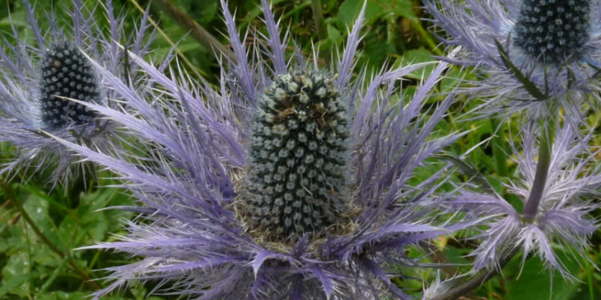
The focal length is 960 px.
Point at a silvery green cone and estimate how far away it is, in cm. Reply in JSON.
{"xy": [298, 155], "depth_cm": 23.4}
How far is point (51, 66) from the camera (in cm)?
30.8
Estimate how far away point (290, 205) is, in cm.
24.2
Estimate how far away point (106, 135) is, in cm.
29.8
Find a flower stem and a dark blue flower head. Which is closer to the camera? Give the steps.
Flower stem: at (540, 171), depth: about 27.0 cm
Dark blue flower head: at (67, 85), depth: about 31.0 cm
Comparison: 27.0 < 31.0
Closer: flower stem
